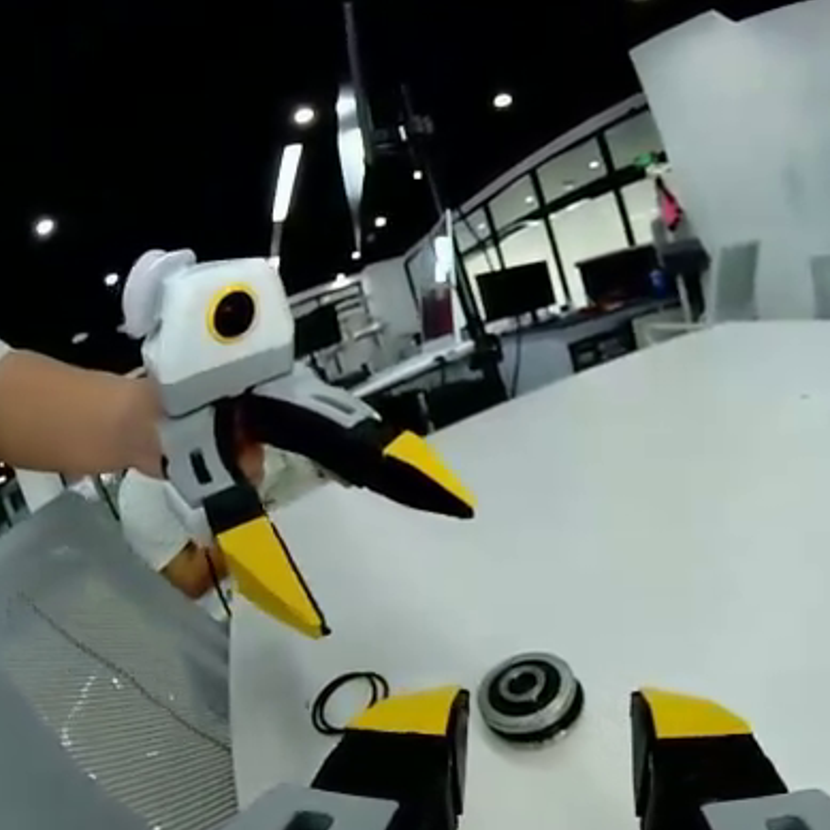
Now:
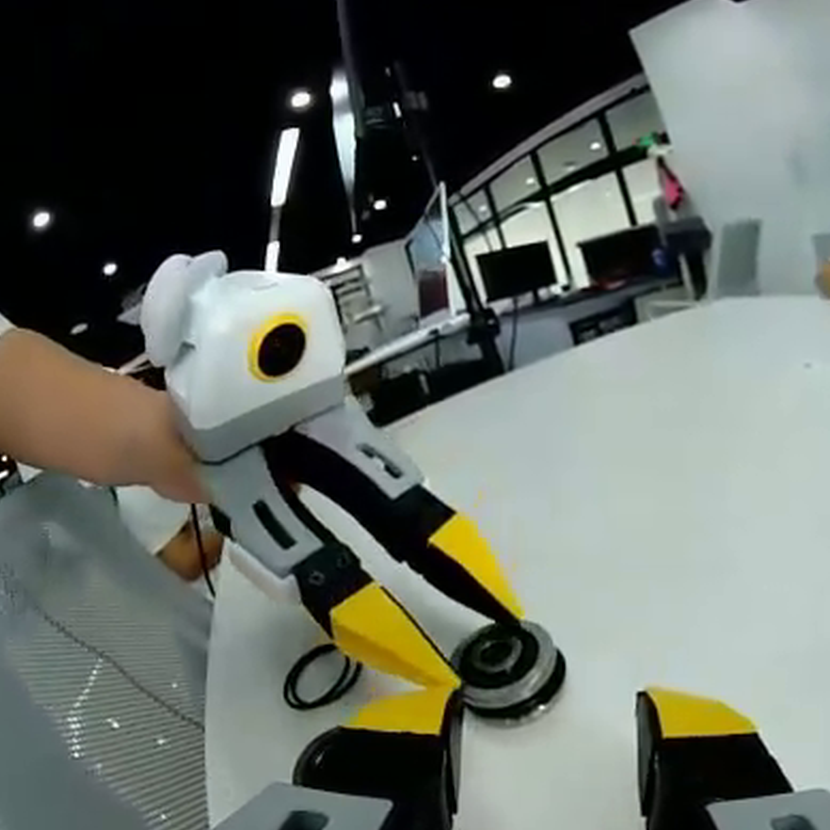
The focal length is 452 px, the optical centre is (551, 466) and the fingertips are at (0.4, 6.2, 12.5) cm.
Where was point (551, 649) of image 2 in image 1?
[571, 680]
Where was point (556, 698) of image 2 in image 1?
[575, 724]
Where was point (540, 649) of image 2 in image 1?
[562, 680]
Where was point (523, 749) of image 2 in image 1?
[544, 771]
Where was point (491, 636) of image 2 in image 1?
[517, 667]
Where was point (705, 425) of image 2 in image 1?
[707, 457]
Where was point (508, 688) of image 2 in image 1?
[533, 715]
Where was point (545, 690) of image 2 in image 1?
[566, 717]
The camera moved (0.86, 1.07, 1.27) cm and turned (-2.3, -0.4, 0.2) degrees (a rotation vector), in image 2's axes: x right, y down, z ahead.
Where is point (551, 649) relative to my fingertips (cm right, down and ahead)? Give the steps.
In image 1: (571, 680)
Lens distortion: noticeable, but triangulation still works here
Corrected for the turn = (571, 680) rotated by (2.3, 0.4, -0.2) degrees = (574, 658)
Shift in x = 574 - 551 = 23 px
Pixels from centre = 574 - 551 = 23 px
Depth = (focal length × move right - pixels from centre × move ahead) / shift = (452 × 0.86 - 23 × 1.27) / 23 = (388.72 - 29.21) / 23 = 359.51 / 23 = 15.6 cm
Right of the camera ≈ 0.0 cm
Down from the camera ≈ 6.7 cm
Offset = (right, down, depth) - fingertips = (0.0, 6.7, 15.6) - (0.4, 6.2, 12.5) = (-0.4, 0.5, 3.1) cm
Is that point where the fingertips would close? no
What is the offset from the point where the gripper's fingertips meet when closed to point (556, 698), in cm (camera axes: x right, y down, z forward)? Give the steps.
In image 1: (575, 724)
Lens distortion: too large to triangulate
Depth ≈ 15.4 cm
Right of the camera ≈ 0.2 cm
Down from the camera ≈ 8.7 cm
Offset = (right, down, depth) - fingertips = (0.2, 8.7, 15.4) - (0.4, 6.2, 12.5) = (-0.2, 2.5, 2.9) cm
Is that point where the fingertips would close? no
